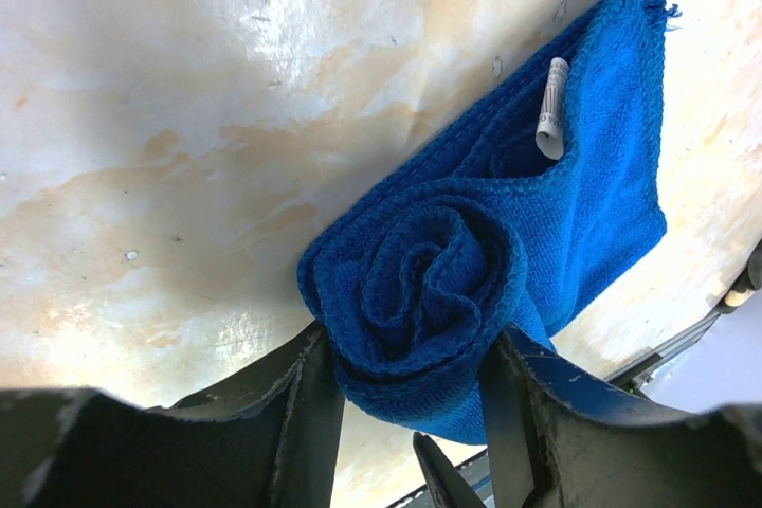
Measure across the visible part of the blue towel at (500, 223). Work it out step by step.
Actual size ≈ 14.7 cm
Endpoints: (350, 398), (663, 36)
Size in pixels = √((663 − 350)² + (398 − 36)²) = 479 px
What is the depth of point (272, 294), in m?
0.13
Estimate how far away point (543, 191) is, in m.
0.13
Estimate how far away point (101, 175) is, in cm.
8.5
